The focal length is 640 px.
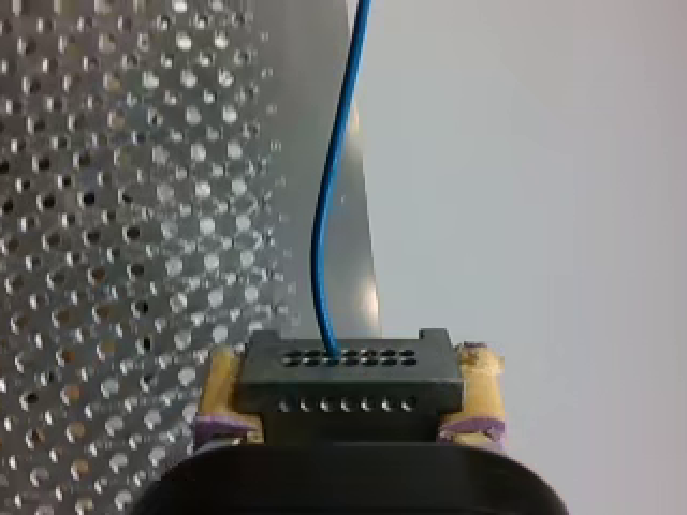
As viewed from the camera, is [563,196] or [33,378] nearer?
[33,378]

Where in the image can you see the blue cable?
(320, 247)

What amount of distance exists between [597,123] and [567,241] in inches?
8.62

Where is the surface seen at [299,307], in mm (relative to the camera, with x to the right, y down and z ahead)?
(-25, 29, 366)

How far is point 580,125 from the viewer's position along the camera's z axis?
114.3cm

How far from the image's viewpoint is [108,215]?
0.347m

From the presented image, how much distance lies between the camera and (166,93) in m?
0.353

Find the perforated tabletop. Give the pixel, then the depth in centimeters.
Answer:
(48, 215), 33.8 centimeters

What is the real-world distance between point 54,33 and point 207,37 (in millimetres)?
78

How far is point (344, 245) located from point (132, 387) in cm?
14.0

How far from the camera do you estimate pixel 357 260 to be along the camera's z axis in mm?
374

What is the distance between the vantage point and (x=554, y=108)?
44.63 inches

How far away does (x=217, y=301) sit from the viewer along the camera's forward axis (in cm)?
35.6

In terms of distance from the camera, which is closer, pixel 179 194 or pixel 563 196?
pixel 179 194

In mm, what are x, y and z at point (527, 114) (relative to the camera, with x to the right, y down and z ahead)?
(315, -245, 1120)

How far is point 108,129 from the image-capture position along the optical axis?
1.134 feet

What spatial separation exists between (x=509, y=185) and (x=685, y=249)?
0.363 meters

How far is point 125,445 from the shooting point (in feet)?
1.129

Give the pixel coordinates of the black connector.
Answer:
(342, 359)
